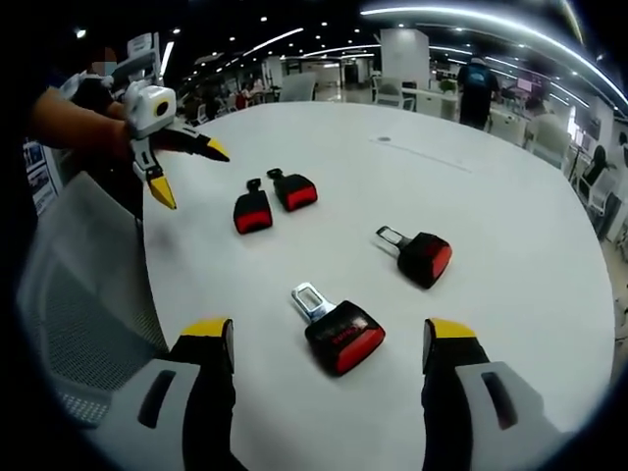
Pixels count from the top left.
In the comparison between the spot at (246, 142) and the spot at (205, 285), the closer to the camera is the spot at (205, 285).
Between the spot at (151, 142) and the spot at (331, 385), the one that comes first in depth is the spot at (331, 385).
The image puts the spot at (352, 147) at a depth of 48.5 cm.
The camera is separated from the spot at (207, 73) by 405.4 cm.
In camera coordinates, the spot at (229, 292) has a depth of 20.2 cm.
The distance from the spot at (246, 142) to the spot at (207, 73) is 631.8 cm.
